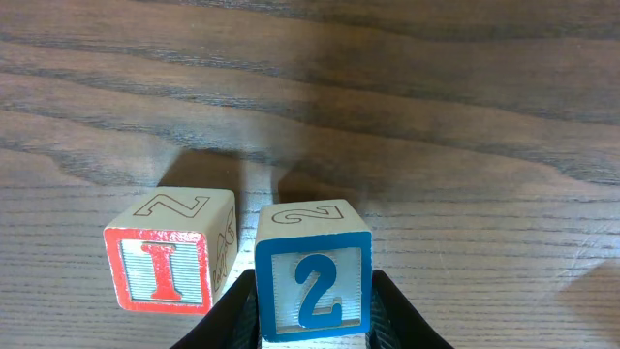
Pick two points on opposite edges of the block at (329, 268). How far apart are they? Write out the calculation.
Real size ≈ 3.0 cm
Opposite edges: (256, 274), (371, 265)
Size in pixels = √((371 - 256)² + (274 - 265)²) = 115 px
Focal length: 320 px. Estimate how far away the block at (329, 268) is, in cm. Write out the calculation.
Depth = focal length × real size / size in pixels = 320 × 3.0 / 115 = 8.3 cm
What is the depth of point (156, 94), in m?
0.103
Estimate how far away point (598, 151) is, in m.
0.105
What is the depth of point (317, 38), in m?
0.096
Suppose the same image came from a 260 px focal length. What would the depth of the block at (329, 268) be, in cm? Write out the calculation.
Depth = focal length × real size / size in pixels = 260 × 3.0 / 115 = 6.8 cm
